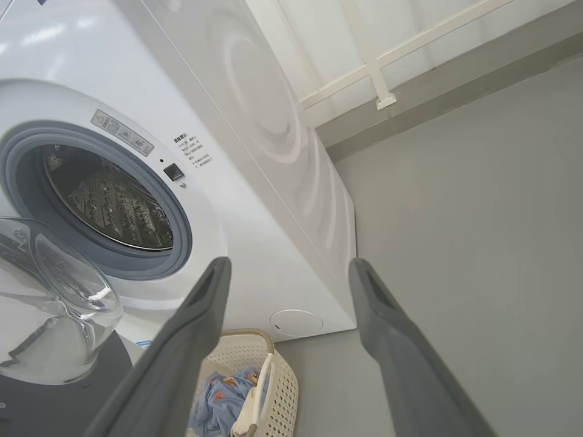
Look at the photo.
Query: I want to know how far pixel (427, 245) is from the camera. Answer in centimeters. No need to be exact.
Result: Roughly 69cm.
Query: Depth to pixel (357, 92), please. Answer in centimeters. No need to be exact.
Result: 128cm, roughly.
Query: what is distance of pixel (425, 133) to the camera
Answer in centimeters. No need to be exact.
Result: Maybe 105cm.
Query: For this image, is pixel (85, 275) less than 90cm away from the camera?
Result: Yes
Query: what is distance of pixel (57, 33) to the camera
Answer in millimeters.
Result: The depth is 314mm.
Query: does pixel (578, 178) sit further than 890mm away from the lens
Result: No
